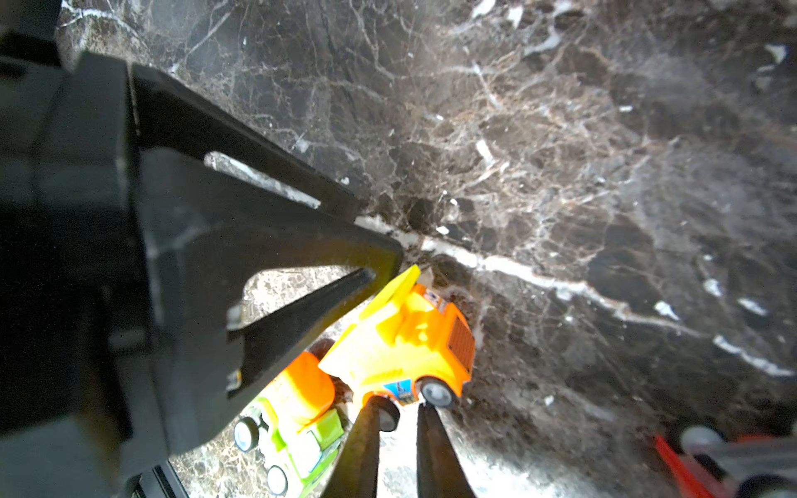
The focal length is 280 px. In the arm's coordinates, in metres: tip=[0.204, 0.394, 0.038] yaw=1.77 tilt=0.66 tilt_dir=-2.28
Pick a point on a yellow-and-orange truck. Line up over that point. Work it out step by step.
Yellow-and-orange truck: at (405, 340)
Going straight down, the gripper lands at: (395, 415)
Offset right in the picture ≈ 0.006 m
Offset up in the picture ≈ 0.026 m
Picture right, in the arm's axes = (cos(yaw), sin(yaw)) = (cos(1.77), sin(1.77)) = (-0.198, 0.980)
Picture up, in the arm's axes = (-sin(yaw), cos(yaw)) = (-0.980, -0.198)
Move = offset right × picture right + offset up × picture up = 0.006 × (-0.198, 0.980) + 0.026 × (-0.980, -0.198) = (-0.027, 0.001) m
Target = tip + move = (0.204, 0.394) + (-0.027, 0.001) = (0.177, 0.395) m
Distance to move = √((-0.027)² + 0.001²) = 0.027 m
Lined up already (within 0.02 m)? 0.027 ≥ 0.02, so no
